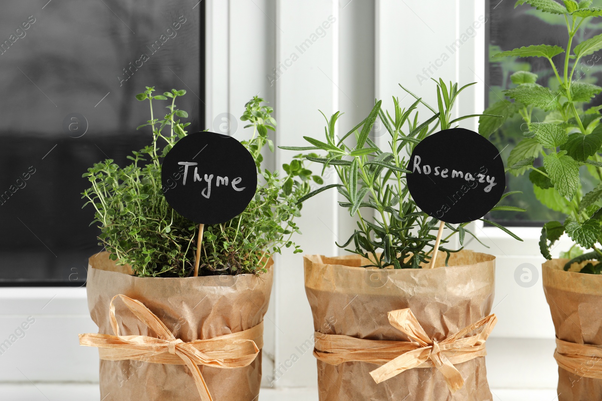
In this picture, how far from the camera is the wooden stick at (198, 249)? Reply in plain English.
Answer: The depth of the wooden stick at (198, 249) is 0.358m.
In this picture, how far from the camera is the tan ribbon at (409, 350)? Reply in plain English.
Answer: The depth of the tan ribbon at (409, 350) is 0.345m.
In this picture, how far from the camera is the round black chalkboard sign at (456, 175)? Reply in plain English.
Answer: The depth of the round black chalkboard sign at (456, 175) is 0.355m.
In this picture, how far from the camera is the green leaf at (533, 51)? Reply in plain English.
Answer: The depth of the green leaf at (533, 51) is 0.419m.
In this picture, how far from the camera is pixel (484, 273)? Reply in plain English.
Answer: The depth of pixel (484, 273) is 0.364m.
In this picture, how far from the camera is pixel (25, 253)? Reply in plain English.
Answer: The depth of pixel (25, 253) is 0.516m.
